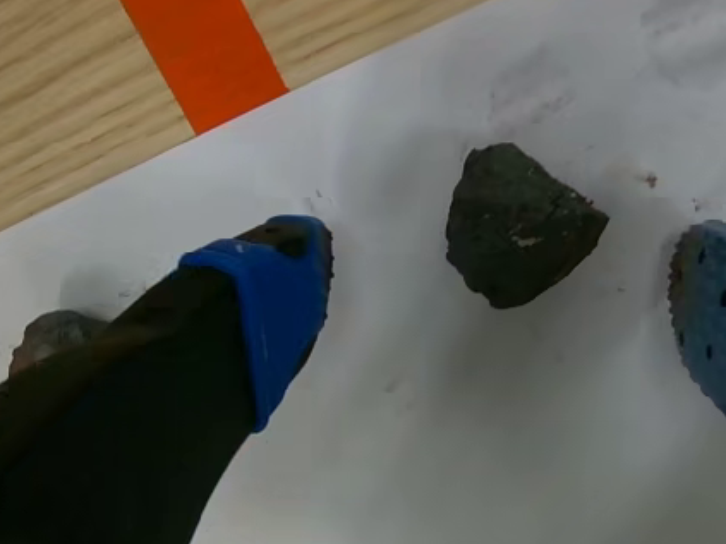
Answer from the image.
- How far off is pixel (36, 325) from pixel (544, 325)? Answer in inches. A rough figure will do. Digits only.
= 4
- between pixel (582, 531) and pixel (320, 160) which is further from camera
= pixel (582, 531)
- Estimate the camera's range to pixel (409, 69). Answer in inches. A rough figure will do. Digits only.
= 4
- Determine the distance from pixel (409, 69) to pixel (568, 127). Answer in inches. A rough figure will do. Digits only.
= 1
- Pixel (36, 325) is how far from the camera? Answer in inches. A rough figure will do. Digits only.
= 5
